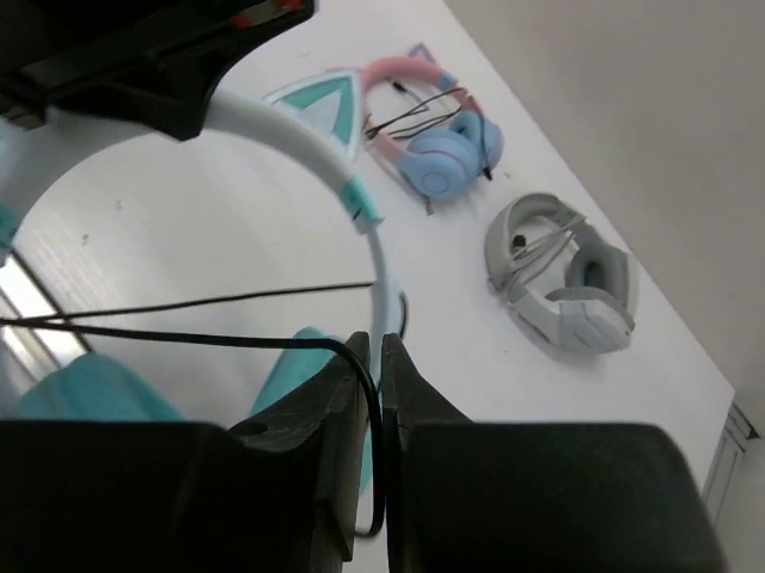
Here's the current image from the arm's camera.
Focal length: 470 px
how far left or right do the fingers have to go to be in line with the pink-and-blue cat-ear headphones @ [442, 161]
Give it in metres. Reply in plain English.

Relative to the jaws, the side-to-side position of the pink-and-blue cat-ear headphones @ [442, 161] is 0.059 m to the right.

Camera view: the teal cat ear @ [328, 102] left or right of the gripper? Reply in plain English.

The side of the gripper that the teal cat ear @ [328, 102] is on is the left.

How much does the wrist need to advance for the fingertips to be even with the pink-and-blue cat-ear headphones @ [442, 161] (metres)? Reply in plain English.

The fingertips would come level with the pink-and-blue cat-ear headphones @ [442, 161] after a forward move of 0.363 m.

What's the range from the camera to the teal cat ear @ [328, 102] (metres)? Reply in plain English.

The teal cat ear @ [328, 102] has a depth from the camera of 0.227 m.

